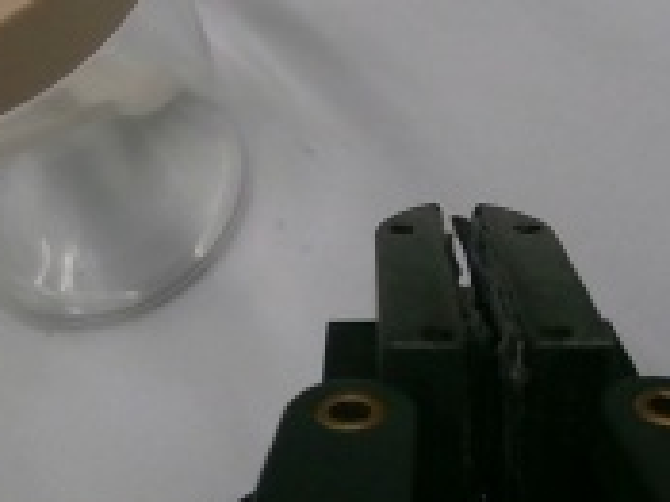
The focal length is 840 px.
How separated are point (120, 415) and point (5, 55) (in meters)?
0.092

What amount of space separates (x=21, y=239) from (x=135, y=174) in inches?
1.03

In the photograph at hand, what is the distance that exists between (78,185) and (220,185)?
0.164 ft

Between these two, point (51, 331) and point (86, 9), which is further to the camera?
point (51, 331)

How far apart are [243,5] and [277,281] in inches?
3.68

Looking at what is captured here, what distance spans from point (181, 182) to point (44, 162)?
1.65 inches

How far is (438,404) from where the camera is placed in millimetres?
75

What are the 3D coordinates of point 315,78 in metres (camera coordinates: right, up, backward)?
(-0.005, 0.048, -0.230)

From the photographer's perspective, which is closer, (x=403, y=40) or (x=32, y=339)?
(x=32, y=339)

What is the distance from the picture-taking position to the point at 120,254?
192 mm

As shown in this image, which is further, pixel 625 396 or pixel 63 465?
pixel 63 465

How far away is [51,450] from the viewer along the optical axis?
0.190 metres

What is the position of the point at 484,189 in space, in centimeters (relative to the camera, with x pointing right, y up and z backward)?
(3.8, 1.5, -20.6)

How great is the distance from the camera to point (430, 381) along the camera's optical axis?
2.93 inches

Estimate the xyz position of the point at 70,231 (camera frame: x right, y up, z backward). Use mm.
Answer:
(-54, 4, -176)

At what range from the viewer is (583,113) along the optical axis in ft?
0.697

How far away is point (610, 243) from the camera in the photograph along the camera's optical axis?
194 millimetres

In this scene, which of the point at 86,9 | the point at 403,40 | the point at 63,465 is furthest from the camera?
the point at 403,40

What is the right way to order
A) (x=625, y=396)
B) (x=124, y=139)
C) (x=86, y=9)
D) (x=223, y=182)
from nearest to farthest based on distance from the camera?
(x=625, y=396) < (x=86, y=9) < (x=124, y=139) < (x=223, y=182)

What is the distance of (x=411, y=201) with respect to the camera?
20.7cm

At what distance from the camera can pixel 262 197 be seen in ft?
0.703

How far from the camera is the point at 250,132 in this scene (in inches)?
8.84

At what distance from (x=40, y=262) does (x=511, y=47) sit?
133 mm
